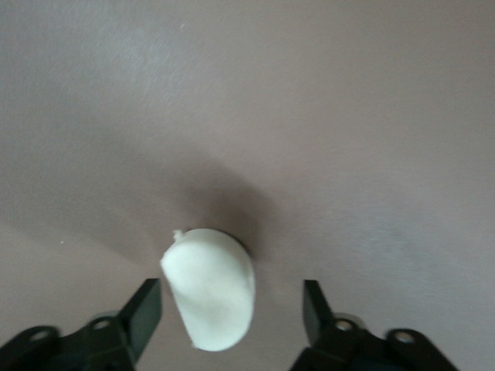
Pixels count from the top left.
1. What movement along the gripper's own three axes takes its tips to the bun?
Left: 1.0 cm / up: 1.0 cm / back: 0.5 cm.
